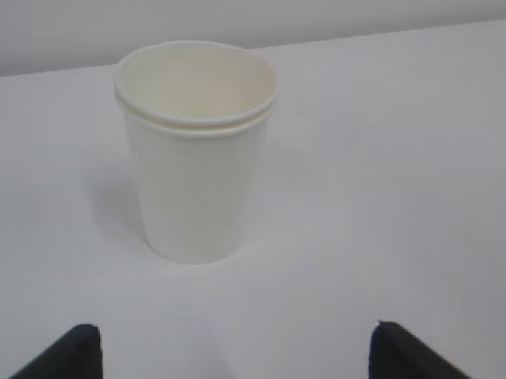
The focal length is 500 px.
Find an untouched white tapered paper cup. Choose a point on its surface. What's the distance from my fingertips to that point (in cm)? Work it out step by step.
Where the fingertips would meet: at (237, 360), depth ≈ 12.0 cm
Untouched white tapered paper cup: at (194, 154), depth ≈ 19.6 cm
Forward = object depth - fingertip depth = 19.6 - 12.0 = 7.6 cm
Right of the fingertips ≈ -1.5 cm
Down from the fingertips ≈ -6.1 cm
Distance = √(forward² + right² + down²) = √(7.6² + (-1.5)² + (-6.1)²) = 9.9 cm
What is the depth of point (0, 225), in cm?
26.1
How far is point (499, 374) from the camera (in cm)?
20.9
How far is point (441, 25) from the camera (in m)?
0.551
